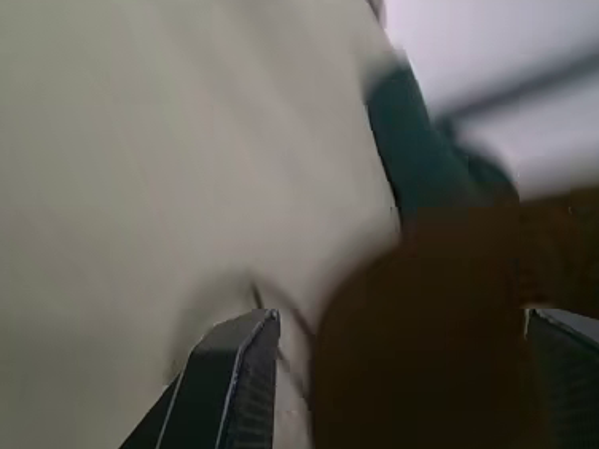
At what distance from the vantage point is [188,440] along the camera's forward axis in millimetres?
65

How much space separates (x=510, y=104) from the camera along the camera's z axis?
0.957 m

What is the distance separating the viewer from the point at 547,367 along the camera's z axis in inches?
3.74

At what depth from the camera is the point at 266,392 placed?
9.2cm

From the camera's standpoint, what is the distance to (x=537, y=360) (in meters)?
0.099
